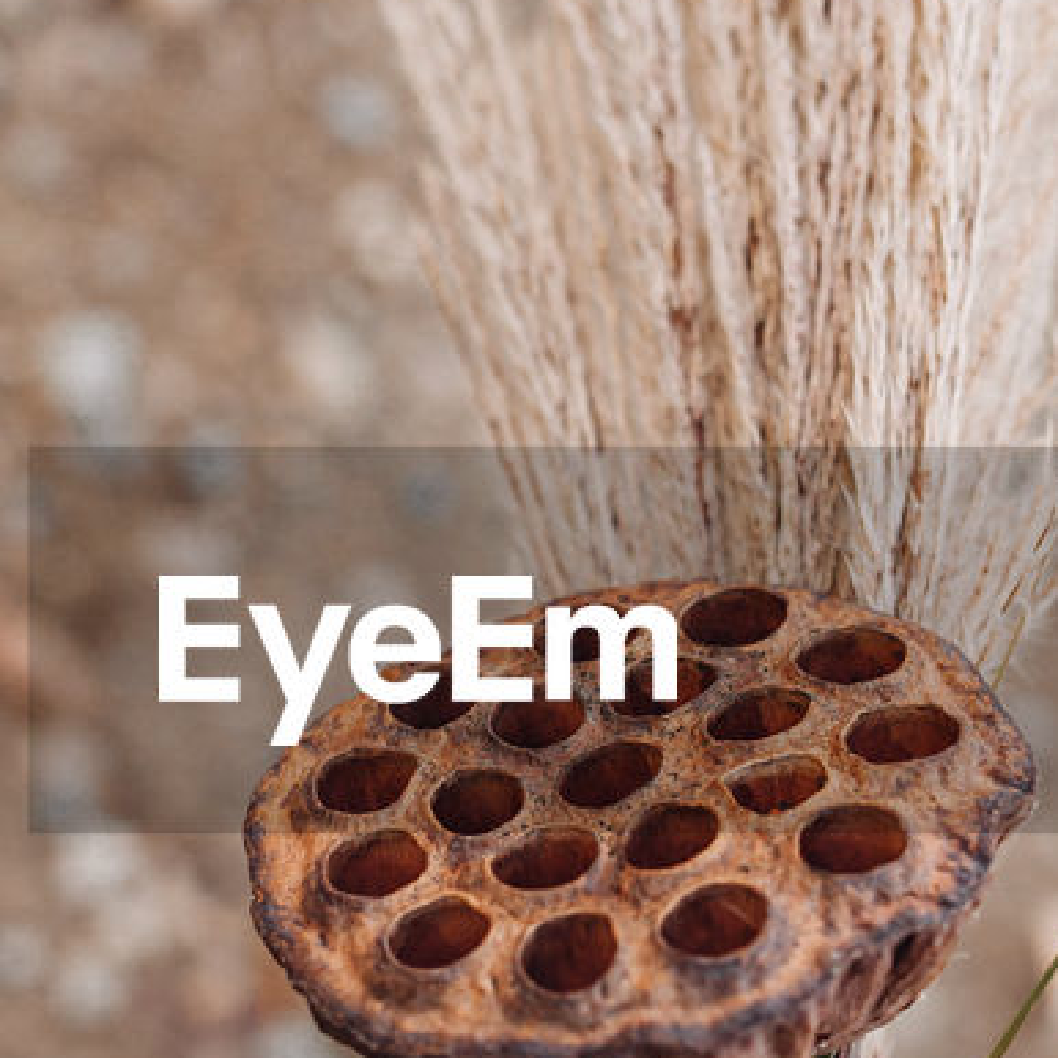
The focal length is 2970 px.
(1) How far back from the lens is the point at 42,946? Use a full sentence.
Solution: From the viewpoint of this photo, the point at 42,946 is 32.0 in away.
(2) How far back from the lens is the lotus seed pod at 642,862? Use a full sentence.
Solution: From the viewpoint of this photo, the lotus seed pod at 642,862 is 15.4 in away.
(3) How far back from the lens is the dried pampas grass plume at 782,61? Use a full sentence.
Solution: From the viewpoint of this photo, the dried pampas grass plume at 782,61 is 16.9 in away.
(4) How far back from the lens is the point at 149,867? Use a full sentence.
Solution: From the viewpoint of this photo, the point at 149,867 is 31.9 in away.
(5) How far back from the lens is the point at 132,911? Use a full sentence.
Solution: From the viewpoint of this photo, the point at 132,911 is 32.0 in away.
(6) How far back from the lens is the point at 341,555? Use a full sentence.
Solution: From the viewpoint of this photo, the point at 341,555 is 32.3 in away.
